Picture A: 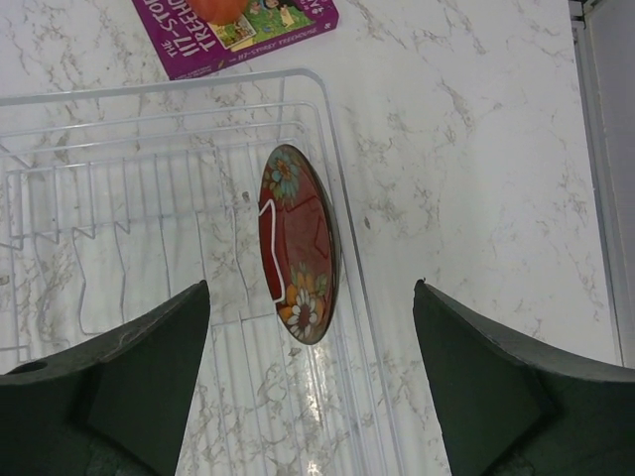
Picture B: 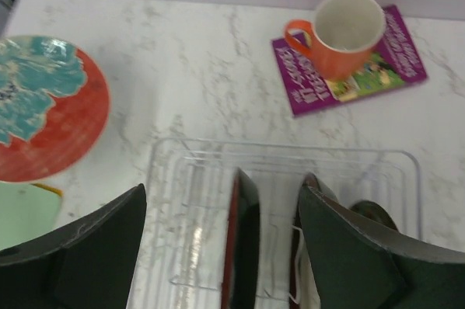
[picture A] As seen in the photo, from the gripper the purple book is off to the left.
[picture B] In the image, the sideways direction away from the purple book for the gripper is left.
